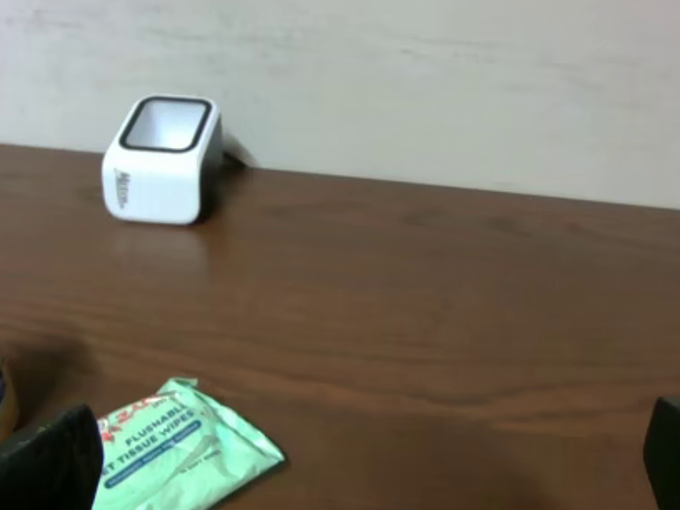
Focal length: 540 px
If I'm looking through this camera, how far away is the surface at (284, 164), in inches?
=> The camera is 24.5 inches from the surface at (284, 164).
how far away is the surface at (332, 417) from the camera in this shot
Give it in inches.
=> It's about 12.3 inches away.
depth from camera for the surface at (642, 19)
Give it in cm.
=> The depth is 49.6 centimeters.
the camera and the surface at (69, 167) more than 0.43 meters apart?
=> yes
